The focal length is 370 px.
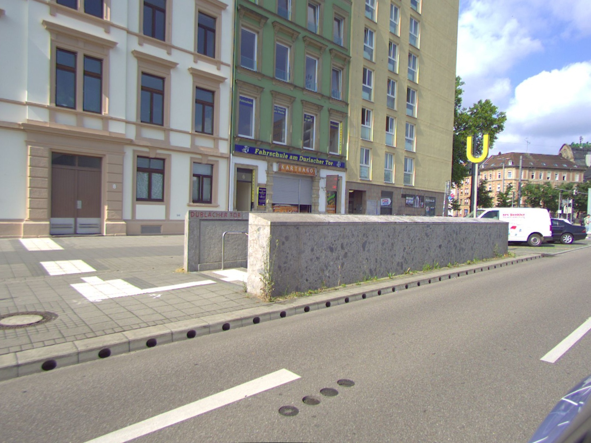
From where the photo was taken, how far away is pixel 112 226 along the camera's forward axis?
14.5 metres

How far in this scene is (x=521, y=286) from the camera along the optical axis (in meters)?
8.27

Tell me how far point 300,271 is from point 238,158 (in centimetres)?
1330

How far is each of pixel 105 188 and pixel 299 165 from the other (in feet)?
35.5

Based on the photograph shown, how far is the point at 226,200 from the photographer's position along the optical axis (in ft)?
60.5

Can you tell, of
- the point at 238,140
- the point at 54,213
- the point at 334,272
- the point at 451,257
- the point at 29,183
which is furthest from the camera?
the point at 238,140

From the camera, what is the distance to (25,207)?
12.5m

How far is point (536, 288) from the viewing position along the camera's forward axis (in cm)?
801

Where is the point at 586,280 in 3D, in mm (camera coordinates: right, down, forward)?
(6970, 1359, 9145)

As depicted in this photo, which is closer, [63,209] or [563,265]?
[563,265]

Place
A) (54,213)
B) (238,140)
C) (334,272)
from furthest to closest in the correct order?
(238,140) > (54,213) > (334,272)

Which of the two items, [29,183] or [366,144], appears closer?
[29,183]

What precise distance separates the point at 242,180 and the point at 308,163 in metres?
4.64

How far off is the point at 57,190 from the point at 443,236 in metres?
13.5

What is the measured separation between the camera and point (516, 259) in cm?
1254

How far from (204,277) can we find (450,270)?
6.18 meters

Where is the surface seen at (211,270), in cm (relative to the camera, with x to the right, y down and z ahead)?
(-188, 104, 809)

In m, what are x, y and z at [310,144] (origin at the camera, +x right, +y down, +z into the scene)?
(0.93, -4.58, 22.58)

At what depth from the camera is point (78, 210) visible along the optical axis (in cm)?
1403

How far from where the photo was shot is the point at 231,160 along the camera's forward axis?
18.5 meters

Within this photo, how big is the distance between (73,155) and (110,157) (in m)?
1.31

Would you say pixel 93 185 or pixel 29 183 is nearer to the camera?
pixel 29 183

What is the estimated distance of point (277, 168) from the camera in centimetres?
2034
